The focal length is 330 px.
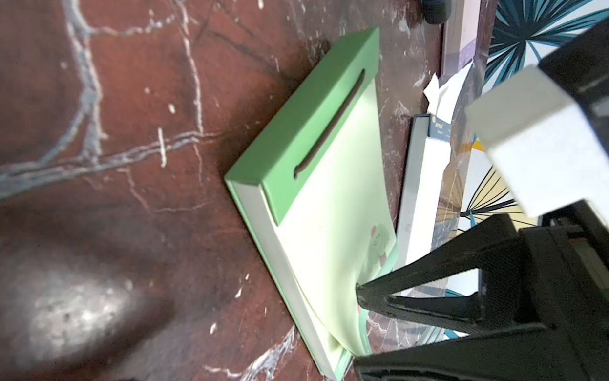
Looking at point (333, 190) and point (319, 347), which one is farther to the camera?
point (319, 347)

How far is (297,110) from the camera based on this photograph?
119 millimetres

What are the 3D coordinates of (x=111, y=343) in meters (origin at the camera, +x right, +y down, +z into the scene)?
(-0.050, 0.037, 0.075)

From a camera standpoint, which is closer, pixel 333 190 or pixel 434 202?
pixel 333 190

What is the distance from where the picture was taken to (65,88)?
0.062 metres

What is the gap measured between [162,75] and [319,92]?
0.059 meters

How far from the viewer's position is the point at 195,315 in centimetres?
10.0

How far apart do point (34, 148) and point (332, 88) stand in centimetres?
9.4

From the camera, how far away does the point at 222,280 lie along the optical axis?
10.9 centimetres

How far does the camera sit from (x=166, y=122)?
0.274ft

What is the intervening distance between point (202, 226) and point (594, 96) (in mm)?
102

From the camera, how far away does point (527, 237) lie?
0.510ft

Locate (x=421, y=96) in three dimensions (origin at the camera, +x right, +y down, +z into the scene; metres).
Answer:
(0.092, -0.070, 0.295)

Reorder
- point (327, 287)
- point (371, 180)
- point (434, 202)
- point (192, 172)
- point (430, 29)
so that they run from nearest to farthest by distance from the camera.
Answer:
point (192, 172)
point (327, 287)
point (371, 180)
point (430, 29)
point (434, 202)

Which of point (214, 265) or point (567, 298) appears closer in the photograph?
point (214, 265)

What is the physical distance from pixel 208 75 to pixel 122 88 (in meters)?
0.028

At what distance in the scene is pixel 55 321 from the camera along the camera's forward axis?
6.3 centimetres

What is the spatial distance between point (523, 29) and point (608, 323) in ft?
2.207

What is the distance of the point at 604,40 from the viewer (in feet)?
0.309

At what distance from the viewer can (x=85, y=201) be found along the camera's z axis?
0.219 ft

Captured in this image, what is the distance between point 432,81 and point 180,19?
0.275 metres

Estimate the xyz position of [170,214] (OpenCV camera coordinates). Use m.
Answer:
(-0.038, 0.006, 0.087)

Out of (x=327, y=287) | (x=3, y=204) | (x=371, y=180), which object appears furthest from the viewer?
(x=371, y=180)
